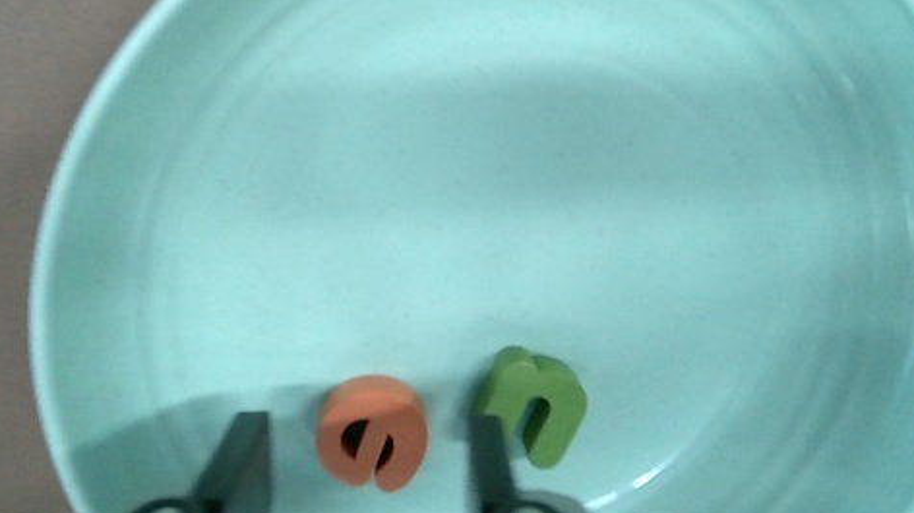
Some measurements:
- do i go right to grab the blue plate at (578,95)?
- Yep
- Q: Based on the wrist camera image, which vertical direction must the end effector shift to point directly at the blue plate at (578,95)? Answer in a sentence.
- In the wrist camera image, pointing straight at the blue plate at (578,95) requires the gripper to move up.
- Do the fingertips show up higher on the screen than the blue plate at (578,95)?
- Nope.
